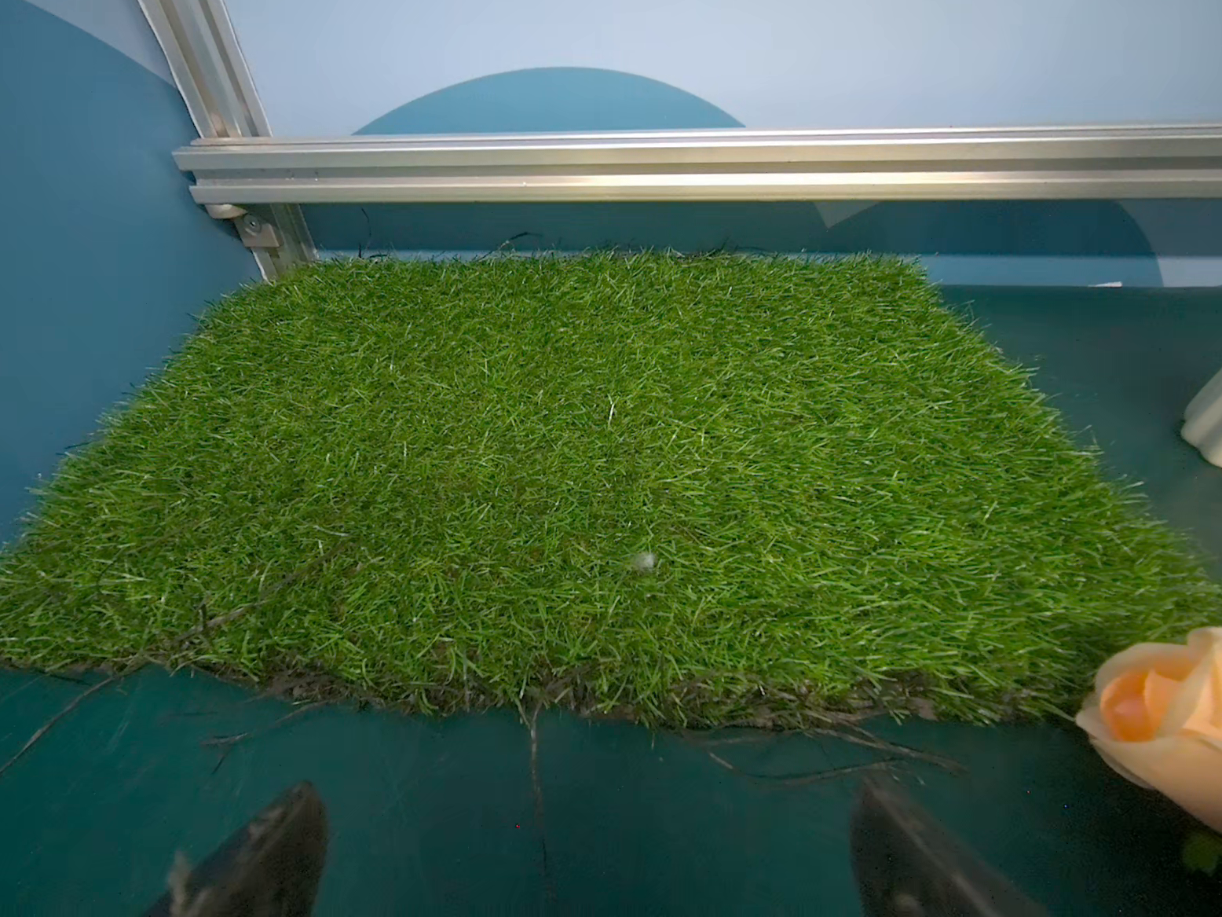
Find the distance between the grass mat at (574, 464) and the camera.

Depth: 232 millimeters.

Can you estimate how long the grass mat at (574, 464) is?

I make the grass mat at (574, 464) about 481 millimeters.

